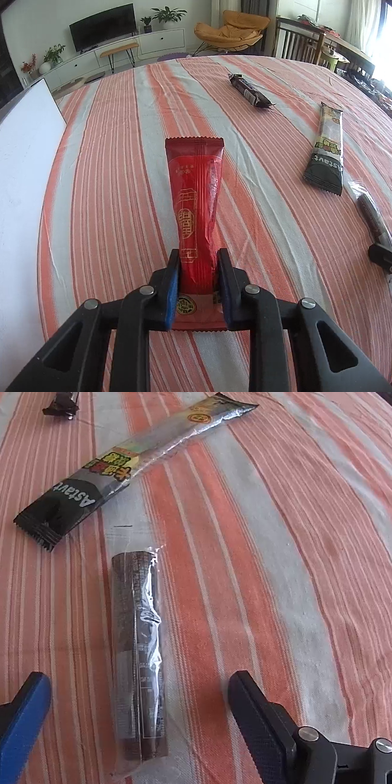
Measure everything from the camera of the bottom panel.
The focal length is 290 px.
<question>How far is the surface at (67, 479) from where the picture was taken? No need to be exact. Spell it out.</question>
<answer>fifteen centimetres</answer>
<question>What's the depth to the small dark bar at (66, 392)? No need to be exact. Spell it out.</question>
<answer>twenty centimetres</answer>
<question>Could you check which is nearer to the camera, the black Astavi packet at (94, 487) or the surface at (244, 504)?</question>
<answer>the black Astavi packet at (94, 487)</answer>
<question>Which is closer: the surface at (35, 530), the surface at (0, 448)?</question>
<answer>the surface at (35, 530)</answer>
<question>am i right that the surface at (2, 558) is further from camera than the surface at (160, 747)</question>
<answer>yes</answer>
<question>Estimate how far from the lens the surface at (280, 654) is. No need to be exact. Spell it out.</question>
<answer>thirteen centimetres</answer>
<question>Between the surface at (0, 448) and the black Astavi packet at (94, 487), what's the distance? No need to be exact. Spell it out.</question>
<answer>thirteen centimetres</answer>
